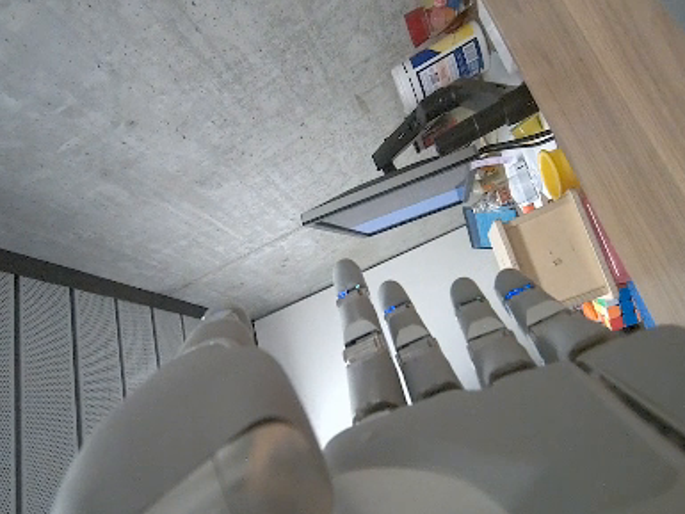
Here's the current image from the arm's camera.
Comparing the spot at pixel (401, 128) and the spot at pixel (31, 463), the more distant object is the spot at pixel (31, 463).
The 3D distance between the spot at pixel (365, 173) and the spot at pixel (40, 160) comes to 107.8 cm.
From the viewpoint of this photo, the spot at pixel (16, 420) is 117.2 cm away.
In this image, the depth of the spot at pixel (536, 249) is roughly 55.8 cm.
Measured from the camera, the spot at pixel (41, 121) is 102.2 cm away.
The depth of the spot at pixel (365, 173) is 163.9 cm.
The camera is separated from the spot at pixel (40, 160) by 111.9 cm.
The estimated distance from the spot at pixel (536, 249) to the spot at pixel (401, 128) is 49.1 cm.
